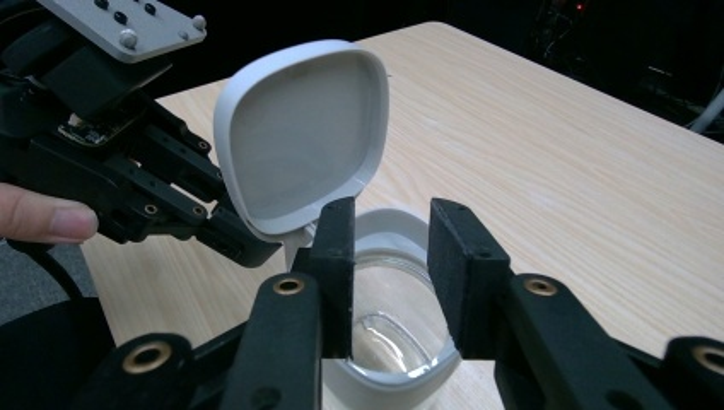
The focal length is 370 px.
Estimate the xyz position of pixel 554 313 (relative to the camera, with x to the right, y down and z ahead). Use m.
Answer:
(0.034, 0.019, 0.065)

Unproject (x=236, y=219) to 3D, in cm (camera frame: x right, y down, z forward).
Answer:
(-6.4, 0.7, 19.1)

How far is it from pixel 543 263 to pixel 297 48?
251 millimetres

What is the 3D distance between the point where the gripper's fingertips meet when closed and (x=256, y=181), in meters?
0.062

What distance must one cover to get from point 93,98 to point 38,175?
3.9 cm

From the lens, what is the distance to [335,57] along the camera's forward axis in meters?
0.131

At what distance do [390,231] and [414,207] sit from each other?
14.1 centimetres

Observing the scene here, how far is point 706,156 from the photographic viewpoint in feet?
1.312

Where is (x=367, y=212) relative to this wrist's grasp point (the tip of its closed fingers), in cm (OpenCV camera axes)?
(-0.5, -0.5, 6.7)

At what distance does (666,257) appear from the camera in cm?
29.9

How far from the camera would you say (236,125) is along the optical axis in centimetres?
12.2

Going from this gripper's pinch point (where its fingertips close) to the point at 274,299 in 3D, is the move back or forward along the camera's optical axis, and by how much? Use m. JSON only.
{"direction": "back", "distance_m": 0.047}

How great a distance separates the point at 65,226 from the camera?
0.151m

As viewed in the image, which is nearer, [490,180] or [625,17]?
[490,180]

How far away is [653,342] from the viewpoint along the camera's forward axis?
0.810 ft

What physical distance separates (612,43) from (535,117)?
147.0 cm

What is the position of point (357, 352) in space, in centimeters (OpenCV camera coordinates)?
(-0.2, 9.2, 23.4)

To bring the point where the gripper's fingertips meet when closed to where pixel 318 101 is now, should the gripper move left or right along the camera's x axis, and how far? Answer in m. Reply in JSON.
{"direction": "left", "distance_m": 0.025}

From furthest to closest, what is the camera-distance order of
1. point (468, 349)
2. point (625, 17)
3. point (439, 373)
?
1. point (625, 17)
2. point (439, 373)
3. point (468, 349)

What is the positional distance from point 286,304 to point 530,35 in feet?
6.111

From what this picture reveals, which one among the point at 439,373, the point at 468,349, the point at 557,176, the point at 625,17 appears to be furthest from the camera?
the point at 625,17

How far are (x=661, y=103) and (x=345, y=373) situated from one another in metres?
1.937

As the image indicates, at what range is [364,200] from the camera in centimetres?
32.6

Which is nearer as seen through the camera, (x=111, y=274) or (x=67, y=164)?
(x=67, y=164)

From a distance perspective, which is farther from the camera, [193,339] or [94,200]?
[193,339]

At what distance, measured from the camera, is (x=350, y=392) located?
13.9 cm

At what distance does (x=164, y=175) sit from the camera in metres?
0.198
